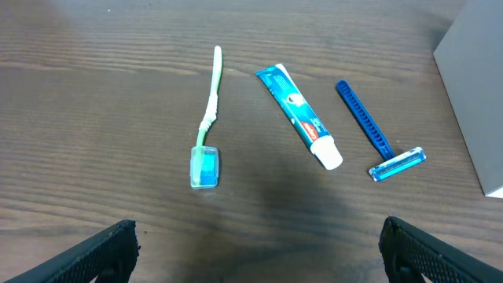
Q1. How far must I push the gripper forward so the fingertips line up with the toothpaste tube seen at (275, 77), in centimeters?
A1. 20.1

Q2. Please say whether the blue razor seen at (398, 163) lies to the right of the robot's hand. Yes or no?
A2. Yes.

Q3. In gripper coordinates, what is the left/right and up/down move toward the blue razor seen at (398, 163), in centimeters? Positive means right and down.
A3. [12.4, 3.9]

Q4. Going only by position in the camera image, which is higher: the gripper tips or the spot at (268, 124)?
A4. The spot at (268, 124).

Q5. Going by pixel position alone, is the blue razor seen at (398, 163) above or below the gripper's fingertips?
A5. Above.

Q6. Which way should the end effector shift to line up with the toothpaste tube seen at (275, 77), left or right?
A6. right

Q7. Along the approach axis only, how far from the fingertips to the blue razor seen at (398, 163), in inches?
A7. 4.5

